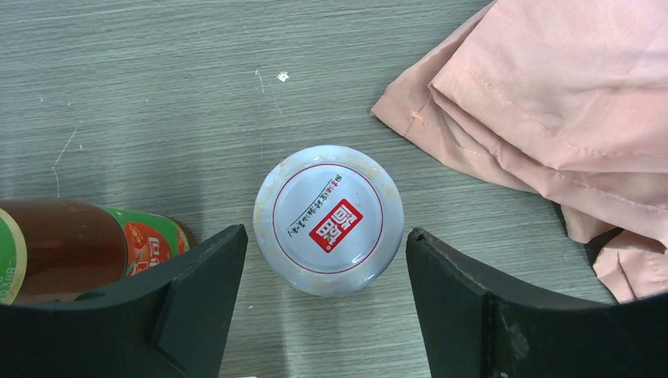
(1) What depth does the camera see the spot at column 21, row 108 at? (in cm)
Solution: about 24.7 cm
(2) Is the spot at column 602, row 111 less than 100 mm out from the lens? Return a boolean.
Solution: false
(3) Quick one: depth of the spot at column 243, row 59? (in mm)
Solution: about 251 mm
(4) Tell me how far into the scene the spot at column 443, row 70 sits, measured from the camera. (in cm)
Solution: about 19.6 cm
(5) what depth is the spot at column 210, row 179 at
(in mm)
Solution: about 237 mm
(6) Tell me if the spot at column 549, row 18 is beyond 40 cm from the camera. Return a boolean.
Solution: false
